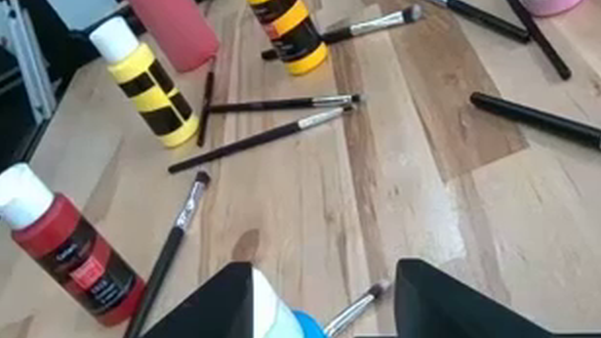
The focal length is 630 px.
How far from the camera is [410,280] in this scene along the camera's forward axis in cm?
9.8

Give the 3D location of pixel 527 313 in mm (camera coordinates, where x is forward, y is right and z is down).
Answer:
(238, 84, 54)

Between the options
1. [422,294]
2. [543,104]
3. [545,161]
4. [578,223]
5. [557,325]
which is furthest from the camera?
[543,104]

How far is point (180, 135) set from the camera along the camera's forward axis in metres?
0.47

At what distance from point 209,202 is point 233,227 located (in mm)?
38

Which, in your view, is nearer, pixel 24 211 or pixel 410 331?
pixel 410 331

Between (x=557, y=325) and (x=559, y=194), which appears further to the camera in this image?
(x=559, y=194)

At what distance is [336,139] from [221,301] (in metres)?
0.30

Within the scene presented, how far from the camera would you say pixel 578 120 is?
301mm

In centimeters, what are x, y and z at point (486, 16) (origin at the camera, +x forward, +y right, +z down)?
(39.7, 11.5, -9.4)

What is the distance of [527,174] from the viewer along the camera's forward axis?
28.9 cm

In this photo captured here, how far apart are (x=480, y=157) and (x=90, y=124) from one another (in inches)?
16.21

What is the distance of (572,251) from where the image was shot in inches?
9.78

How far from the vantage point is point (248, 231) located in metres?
0.36

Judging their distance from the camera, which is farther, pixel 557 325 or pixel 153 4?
pixel 153 4

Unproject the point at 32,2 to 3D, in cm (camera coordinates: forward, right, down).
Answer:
(71.8, -31.1, -19.2)

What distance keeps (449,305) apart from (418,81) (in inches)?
12.46

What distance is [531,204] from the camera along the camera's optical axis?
276 mm

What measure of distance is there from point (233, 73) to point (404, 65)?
0.17 metres

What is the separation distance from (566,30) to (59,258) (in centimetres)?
30.0

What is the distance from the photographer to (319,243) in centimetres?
32.1

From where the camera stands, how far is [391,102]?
1.262ft

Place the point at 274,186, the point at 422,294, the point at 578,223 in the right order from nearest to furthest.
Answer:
the point at 422,294 → the point at 578,223 → the point at 274,186
